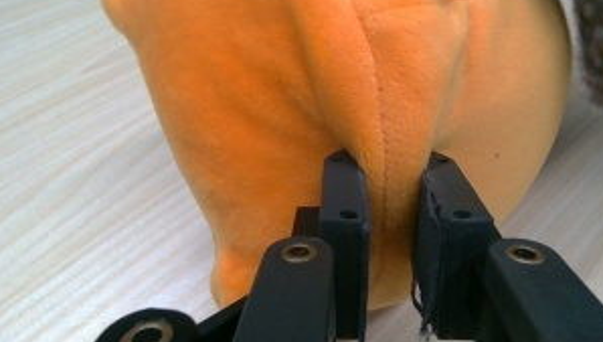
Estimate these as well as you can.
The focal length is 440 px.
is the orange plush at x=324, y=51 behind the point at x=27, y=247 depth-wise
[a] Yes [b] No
b
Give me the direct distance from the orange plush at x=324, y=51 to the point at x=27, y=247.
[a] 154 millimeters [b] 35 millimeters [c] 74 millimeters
a
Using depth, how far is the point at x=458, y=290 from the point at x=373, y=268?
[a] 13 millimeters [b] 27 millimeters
b
